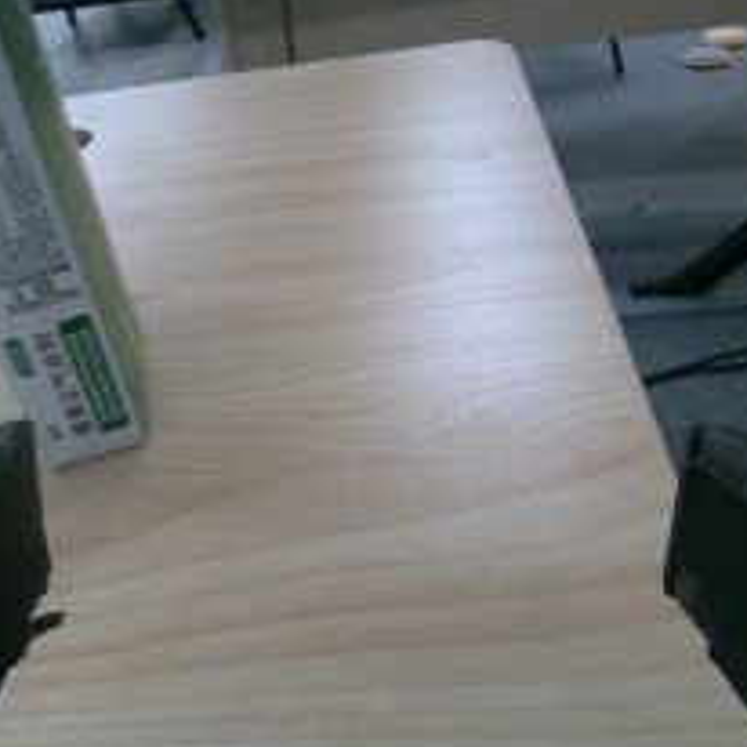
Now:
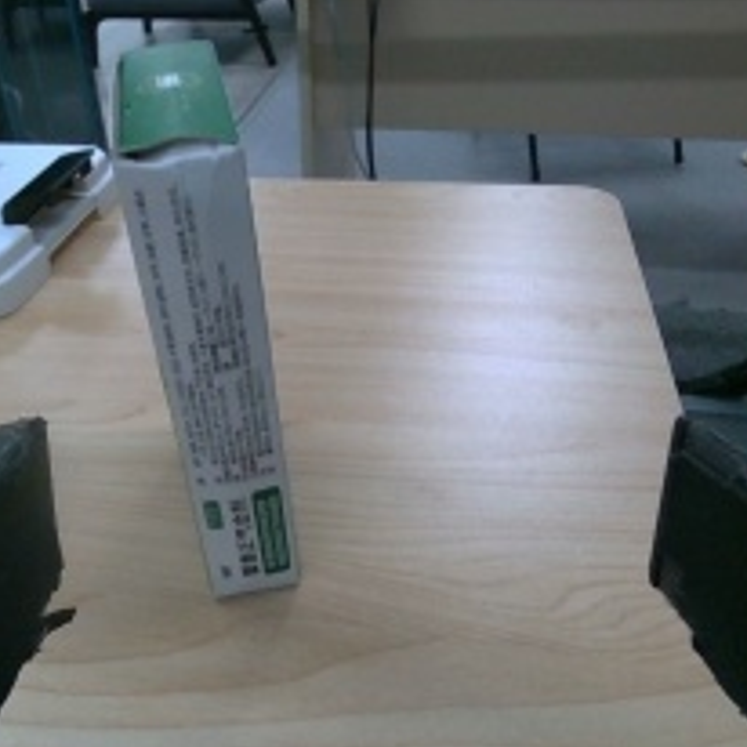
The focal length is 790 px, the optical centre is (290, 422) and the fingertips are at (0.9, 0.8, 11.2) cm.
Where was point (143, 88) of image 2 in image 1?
out of view
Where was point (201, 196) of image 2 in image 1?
out of view
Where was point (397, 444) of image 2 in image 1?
[272, 295]
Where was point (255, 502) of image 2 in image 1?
[64, 336]
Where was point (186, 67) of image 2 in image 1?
out of view
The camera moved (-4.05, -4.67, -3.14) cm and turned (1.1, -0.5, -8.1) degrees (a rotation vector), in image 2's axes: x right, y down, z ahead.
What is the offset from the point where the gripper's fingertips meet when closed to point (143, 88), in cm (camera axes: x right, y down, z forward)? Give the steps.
Match in image 1: out of view, so can't triangulate
Depth by eye ≈ 17.4 cm
Right of the camera = (x - centre x) * depth / focal length = (143 - 290) * 17.4 / 790 = -3.2 cm
Down from the camera = (y - centre y) * depth / focal length = (88 - 422) * 17.4 / 790 = -7.4 cm
Offset = (right, down, depth) - fingertips = (-3.2, -7.4, 17.4) - (0.9, 0.8, 11.2) = (-4.1, -8.2, 6.2) cm
If I closed now, would that point be between the fingertips? no
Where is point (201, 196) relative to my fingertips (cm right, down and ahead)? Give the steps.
Match in image 1: out of view, so can't triangulate
Depth by eye ≈ 16.5 cm
Right of the camera = (x - centre x) * depth / focal length = (201 - 290) * 16.5 / 790 = -1.9 cm
Down from the camera = (y - centre y) * depth / focal length = (196 - 422) * 16.5 / 790 = -4.7 cm
Offset = (right, down, depth) - fingertips = (-1.9, -4.7, 16.5) - (0.9, 0.8, 11.2) = (-2.8, -5.5, 5.3) cm
If I closed now, would that point be between the fingertips? no
